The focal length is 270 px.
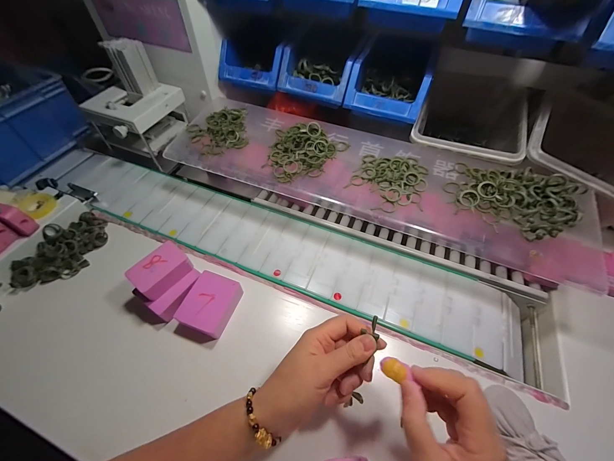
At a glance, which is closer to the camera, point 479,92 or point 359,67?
point 359,67

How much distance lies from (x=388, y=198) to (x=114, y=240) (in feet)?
1.44

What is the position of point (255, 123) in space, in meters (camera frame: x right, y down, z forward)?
(-0.088, -0.181, 0.457)

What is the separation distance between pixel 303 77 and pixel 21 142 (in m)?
0.53

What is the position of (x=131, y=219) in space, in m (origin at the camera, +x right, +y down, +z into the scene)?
(-0.299, -0.019, 0.458)

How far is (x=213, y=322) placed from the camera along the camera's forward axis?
0.34 m

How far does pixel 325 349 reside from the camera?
26.7 cm

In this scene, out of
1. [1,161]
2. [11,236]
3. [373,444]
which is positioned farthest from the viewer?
[1,161]

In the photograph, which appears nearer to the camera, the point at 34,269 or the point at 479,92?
the point at 34,269

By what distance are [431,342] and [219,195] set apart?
1.360ft

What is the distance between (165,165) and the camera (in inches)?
21.57

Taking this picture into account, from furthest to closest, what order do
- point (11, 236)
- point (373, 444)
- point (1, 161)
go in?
1. point (1, 161)
2. point (11, 236)
3. point (373, 444)

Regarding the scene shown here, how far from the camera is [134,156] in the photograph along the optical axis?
0.60 metres

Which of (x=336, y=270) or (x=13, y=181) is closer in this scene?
(x=336, y=270)

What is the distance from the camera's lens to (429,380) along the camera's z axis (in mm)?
226

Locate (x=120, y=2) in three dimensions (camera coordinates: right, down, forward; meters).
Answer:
(-0.316, -0.387, 0.456)

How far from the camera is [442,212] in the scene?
44.2 centimetres

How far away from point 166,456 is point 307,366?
0.15 m

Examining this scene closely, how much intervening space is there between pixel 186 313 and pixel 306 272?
0.17 meters

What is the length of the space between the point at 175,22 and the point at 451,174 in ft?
1.68

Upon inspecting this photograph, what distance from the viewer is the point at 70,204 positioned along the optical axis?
43.0 cm

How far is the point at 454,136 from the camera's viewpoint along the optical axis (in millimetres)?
545

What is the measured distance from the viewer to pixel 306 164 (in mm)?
400
